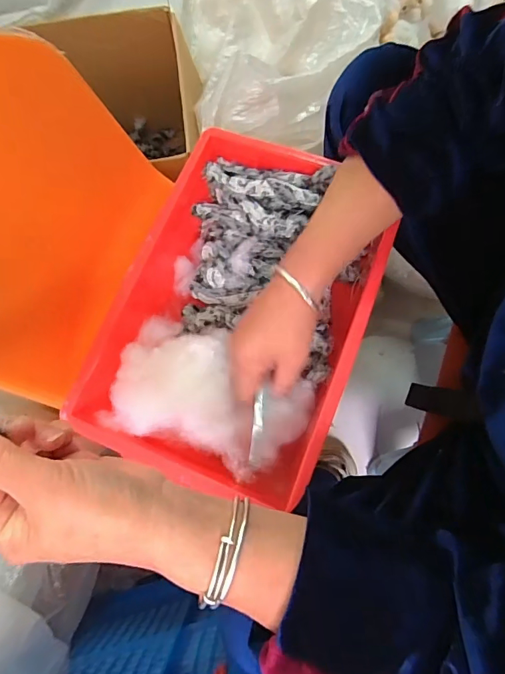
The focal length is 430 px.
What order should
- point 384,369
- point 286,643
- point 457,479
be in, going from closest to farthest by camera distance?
point 286,643, point 457,479, point 384,369

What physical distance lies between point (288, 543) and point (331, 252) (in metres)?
0.244

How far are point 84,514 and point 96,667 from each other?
403 millimetres

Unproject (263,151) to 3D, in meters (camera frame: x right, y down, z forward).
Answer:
(0.012, -0.212, 0.477)

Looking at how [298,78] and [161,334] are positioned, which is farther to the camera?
[298,78]

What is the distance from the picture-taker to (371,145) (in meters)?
0.350

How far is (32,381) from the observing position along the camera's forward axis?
41.8 cm

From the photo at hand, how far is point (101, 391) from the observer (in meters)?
0.438

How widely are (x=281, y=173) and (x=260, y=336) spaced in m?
0.212

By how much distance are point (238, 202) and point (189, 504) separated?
0.338m

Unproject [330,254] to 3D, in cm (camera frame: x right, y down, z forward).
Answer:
(7.2, -7.7, 39.1)

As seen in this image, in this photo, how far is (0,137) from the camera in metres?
0.343

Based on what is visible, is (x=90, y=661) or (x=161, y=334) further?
(x=90, y=661)

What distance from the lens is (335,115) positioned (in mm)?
450

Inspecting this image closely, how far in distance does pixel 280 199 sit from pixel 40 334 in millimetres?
286

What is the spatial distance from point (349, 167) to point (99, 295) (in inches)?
12.49

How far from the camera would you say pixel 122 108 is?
829mm

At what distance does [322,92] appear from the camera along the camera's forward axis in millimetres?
565

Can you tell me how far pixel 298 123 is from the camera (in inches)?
22.39

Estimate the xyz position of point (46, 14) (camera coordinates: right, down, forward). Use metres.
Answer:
(-0.477, -0.745, 0.952)

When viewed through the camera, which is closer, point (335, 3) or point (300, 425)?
point (300, 425)

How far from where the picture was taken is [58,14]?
3.163 feet

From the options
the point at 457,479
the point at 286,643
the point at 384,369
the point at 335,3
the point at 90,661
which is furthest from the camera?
the point at 384,369
